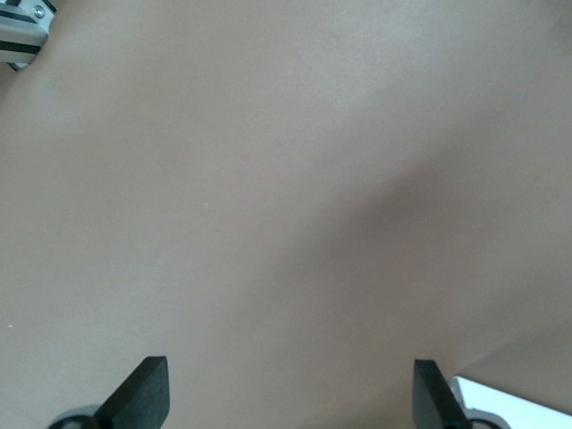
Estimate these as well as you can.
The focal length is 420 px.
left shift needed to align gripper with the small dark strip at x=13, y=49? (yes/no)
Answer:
Yes
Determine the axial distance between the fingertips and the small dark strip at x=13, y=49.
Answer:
270 millimetres
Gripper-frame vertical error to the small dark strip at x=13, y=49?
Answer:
194 millimetres up
